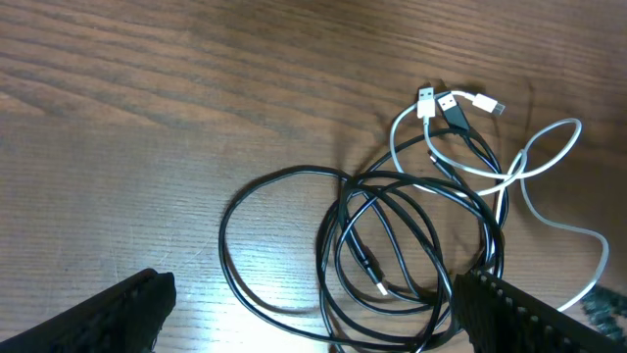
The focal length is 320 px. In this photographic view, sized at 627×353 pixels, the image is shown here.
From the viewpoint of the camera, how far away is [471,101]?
0.279m

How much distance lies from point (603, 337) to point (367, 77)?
22.7 cm

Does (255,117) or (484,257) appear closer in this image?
(255,117)

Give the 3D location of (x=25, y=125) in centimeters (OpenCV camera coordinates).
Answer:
(-19.8, -3.5, 21.5)

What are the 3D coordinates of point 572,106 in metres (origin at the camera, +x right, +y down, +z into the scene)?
(0.247, -0.068, 0.302)

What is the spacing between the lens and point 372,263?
0.916 ft

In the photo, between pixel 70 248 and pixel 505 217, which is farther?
pixel 505 217

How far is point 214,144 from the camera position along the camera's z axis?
241mm

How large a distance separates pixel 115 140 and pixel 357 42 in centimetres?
19.6

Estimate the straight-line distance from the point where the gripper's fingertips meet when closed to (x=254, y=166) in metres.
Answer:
0.167

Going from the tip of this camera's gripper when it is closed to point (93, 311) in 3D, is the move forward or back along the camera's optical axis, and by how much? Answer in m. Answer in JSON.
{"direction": "back", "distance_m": 0.025}

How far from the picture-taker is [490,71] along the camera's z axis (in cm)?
28.0

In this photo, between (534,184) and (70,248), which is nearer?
(70,248)

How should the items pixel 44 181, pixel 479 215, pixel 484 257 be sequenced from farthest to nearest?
pixel 484 257, pixel 479 215, pixel 44 181

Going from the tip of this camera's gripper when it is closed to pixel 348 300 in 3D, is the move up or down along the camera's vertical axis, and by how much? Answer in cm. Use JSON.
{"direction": "down", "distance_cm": 7.6}

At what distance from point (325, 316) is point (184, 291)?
120 millimetres

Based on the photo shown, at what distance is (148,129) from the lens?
9.08 inches

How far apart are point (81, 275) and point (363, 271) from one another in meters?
0.221

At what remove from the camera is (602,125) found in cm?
31.2

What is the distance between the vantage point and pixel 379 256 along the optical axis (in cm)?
28.3

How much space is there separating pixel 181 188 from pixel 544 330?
231 millimetres

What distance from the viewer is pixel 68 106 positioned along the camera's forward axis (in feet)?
0.716

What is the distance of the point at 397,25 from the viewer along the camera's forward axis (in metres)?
0.257

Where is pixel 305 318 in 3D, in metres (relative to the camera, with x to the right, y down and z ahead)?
(-0.009, 0.123, 0.276)

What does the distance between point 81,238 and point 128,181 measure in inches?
2.13

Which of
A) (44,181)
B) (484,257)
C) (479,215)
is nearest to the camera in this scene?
(44,181)

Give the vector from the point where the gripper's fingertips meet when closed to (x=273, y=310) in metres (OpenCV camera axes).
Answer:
(-0.035, 0.080, 0.174)
